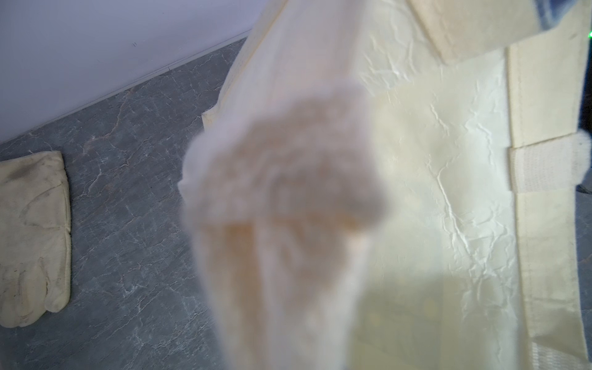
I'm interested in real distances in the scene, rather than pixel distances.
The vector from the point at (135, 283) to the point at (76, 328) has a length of 10.2 centimetres.
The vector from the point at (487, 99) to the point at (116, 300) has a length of 50.0 centimetres.
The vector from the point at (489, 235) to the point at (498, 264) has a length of 2.4 centimetres.
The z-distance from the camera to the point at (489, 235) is 17.7 centimetres.
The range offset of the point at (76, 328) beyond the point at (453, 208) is 13.0 centimetres.
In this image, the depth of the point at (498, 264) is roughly 17.6 centimetres.
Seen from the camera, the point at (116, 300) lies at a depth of 31.8 centimetres.
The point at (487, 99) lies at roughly 14.5 centimetres from the camera.
